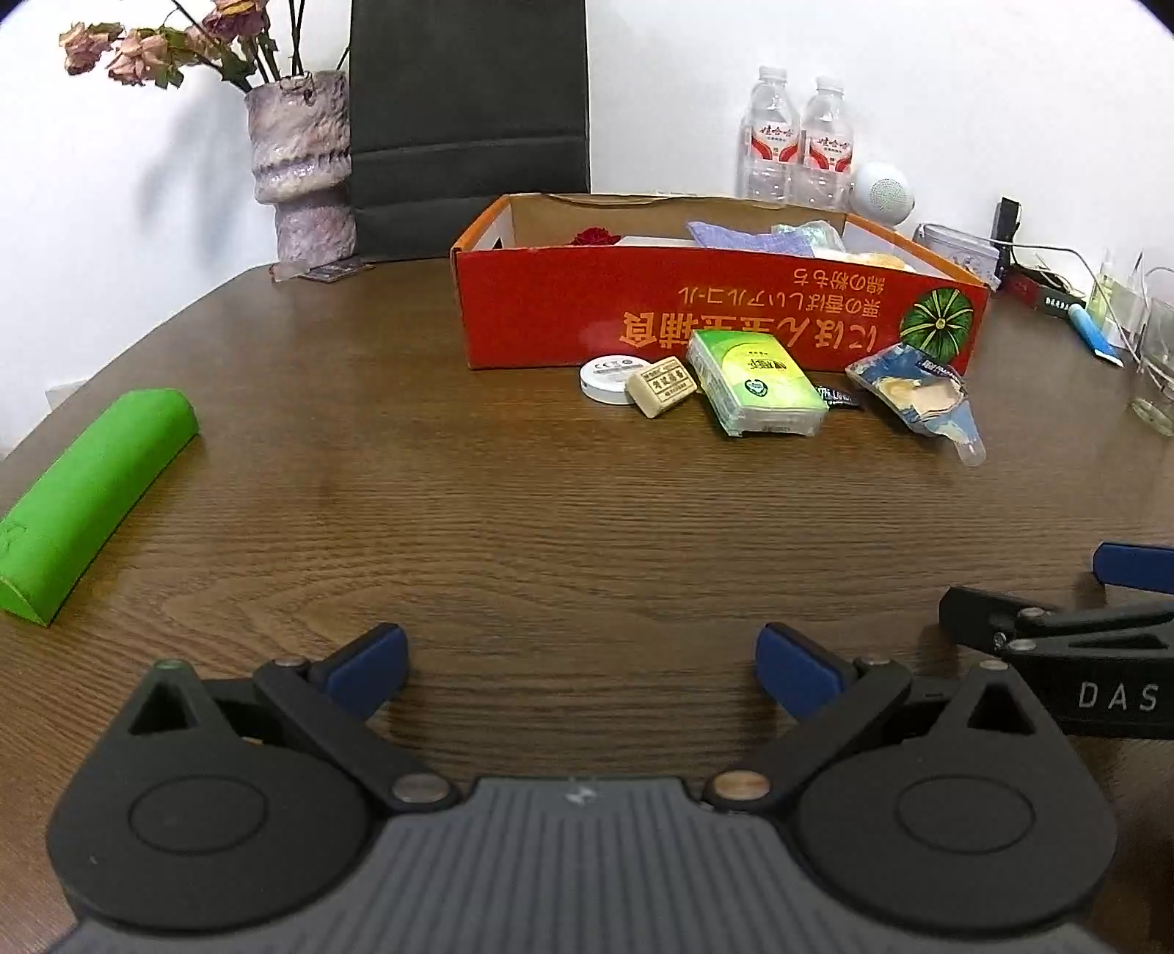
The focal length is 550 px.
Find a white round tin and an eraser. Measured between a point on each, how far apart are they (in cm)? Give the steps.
White round tin: pixel (606, 379), depth ≈ 27.1 cm
Eraser: pixel (661, 386), depth ≈ 25.5 cm
Offset in the image plane ≈ 2.6 cm
Depth offset = 27.1 - 25.5 = 1.6 cm
Straight-line distance = √(offset in the image plane² + depth offset²) = √(2.6² + 1.6²) = 3.1 cm
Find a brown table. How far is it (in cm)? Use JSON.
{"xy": [514, 514], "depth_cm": 20.5}
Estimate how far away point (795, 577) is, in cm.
17.9
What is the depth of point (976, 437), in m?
0.221
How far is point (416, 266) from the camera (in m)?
0.509
